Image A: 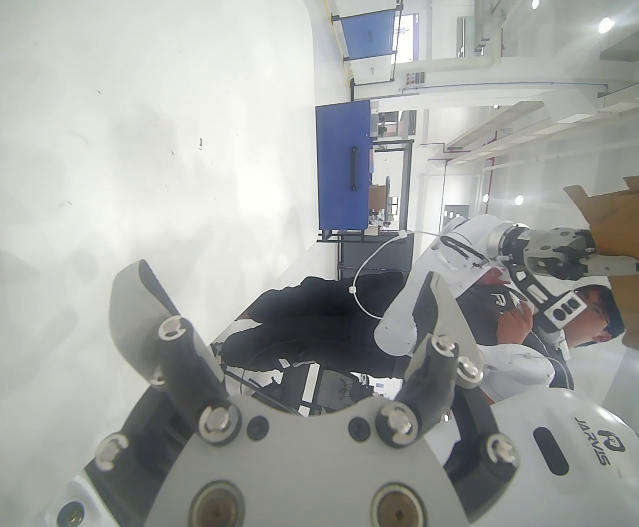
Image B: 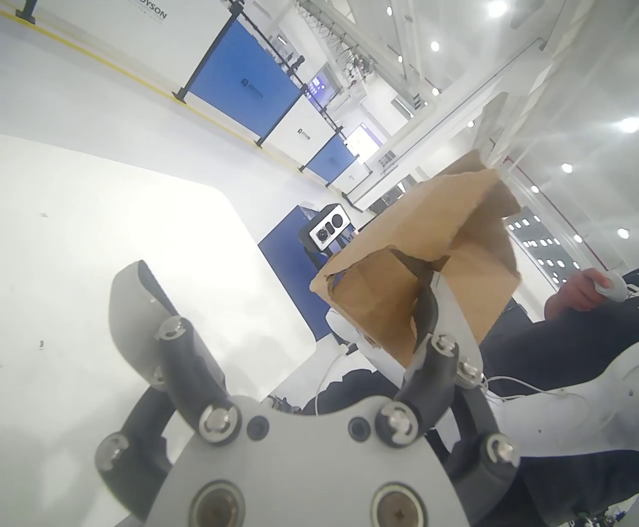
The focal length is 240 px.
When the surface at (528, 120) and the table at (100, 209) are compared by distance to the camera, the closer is the table at (100, 209).
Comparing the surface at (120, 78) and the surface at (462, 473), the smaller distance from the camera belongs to the surface at (462, 473).
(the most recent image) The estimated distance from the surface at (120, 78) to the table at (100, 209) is 2770 millimetres.
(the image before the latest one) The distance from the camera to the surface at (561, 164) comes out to 4970 millimetres.
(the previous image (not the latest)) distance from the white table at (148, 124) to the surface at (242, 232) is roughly 162 millimetres
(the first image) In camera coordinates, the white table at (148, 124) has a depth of 181 millimetres.
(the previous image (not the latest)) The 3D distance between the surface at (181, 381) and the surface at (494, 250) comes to 455 millimetres.
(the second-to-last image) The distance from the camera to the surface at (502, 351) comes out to 523 millimetres.
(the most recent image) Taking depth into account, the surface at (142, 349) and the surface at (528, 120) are 8430 millimetres apart.
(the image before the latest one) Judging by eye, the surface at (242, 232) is 324 millimetres from the camera.
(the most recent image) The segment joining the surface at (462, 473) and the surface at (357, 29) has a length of 7510 millimetres.
